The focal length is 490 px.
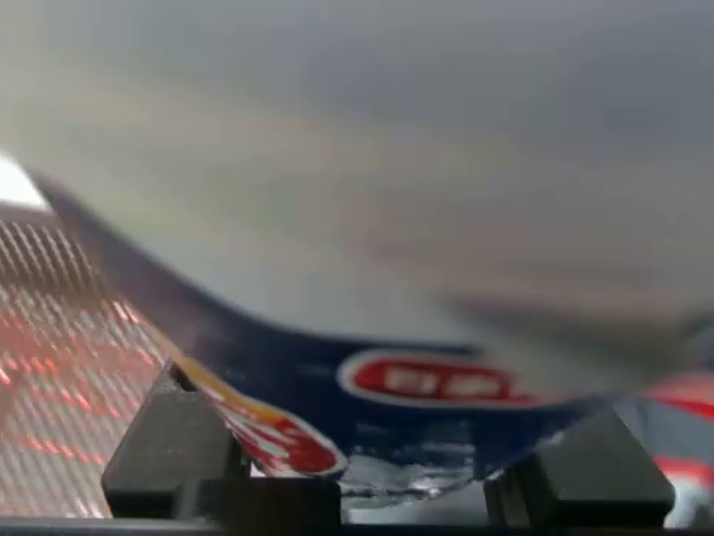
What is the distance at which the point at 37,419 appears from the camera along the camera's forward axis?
1.155ft

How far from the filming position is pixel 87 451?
0.347 meters

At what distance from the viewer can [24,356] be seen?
1.211 ft

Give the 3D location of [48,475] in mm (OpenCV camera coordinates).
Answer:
(-226, 152, 337)

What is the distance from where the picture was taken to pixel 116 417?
0.359 metres

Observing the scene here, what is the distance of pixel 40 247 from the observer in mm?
355

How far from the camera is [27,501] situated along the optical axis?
328mm

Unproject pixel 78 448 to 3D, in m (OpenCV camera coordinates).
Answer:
(-0.209, 0.136, 0.347)

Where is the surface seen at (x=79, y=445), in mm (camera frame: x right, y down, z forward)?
(-209, 134, 348)

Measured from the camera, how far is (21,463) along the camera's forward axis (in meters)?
0.338

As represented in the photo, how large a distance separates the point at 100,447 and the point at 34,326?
0.383 ft

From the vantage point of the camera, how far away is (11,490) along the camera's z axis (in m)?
0.329

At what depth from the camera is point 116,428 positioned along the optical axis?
35.5cm
